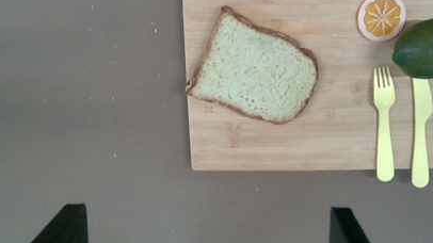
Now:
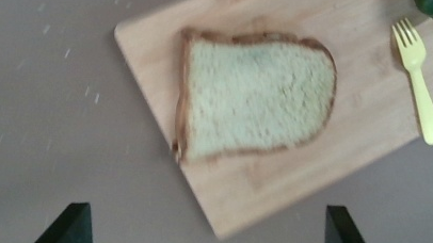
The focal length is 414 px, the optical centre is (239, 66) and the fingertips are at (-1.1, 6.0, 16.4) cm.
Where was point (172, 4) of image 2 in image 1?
out of view
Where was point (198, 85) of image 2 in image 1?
[218, 44]
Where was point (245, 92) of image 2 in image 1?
[248, 64]
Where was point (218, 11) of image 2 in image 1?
[251, 4]
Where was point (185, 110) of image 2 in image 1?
[204, 57]
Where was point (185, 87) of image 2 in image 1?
[209, 43]
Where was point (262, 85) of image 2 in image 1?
[261, 64]
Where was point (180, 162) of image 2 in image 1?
[188, 95]
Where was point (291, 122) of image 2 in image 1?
[272, 101]
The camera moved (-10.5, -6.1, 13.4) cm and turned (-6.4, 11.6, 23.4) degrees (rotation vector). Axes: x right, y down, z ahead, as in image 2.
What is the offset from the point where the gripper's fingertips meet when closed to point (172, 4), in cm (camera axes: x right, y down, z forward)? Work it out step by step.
In image 1: out of view, so can't triangulate
Estimated depth ≈ 32.5 cm
Right of the camera = (x - centre x) × depth / focal length = (172 - 239) × 32.5 / 414 = -5.3 cm
Down from the camera = (y - centre y) × depth / focal length = (4 - 66) × 32.5 / 414 = -4.9 cm
From the fingertips = (right, down, depth) - fingertips = (-5.3, -4.9, 32.5) - (-1.1, 6.0, 16.4) = (-4.2, -10.9, 16.1) cm
Between the fingers? no
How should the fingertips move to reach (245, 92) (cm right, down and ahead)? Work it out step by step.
In image 1: (248, 64)
Lens distortion: small
With the camera's turn undone = (248, 64) rotated by (6.4, -11.6, -23.4) degrees = (154, 32)
Shift in x = 154 - 245 = -91 px
Pixels from centre = 154 - 239 = -85 px
Depth = (focal length × move right - pixels from centre × move ahead) / shift = (414 × (-10.5) - (-85) × 13.4) / (-91) = (-4347 - (-1139)) / (-91) = -3208 / (-91) = 35.3 cm
Right of the camera = (x - centre x) × depth / focal length = (245 - 239) × 35.3 / 414 = 0.5 cm
Down from the camera = (y - centre y) × depth / focal length = (92 - 66) × 35.3 / 414 = 2.2 cm
From the fingertips = (right, down, depth) - fingertips = (0.5, 2.2, 35.3) - (-1.1, 6.0, 16.4) = (1.6, -3.8, 18.9) cm
Between the fingers? no
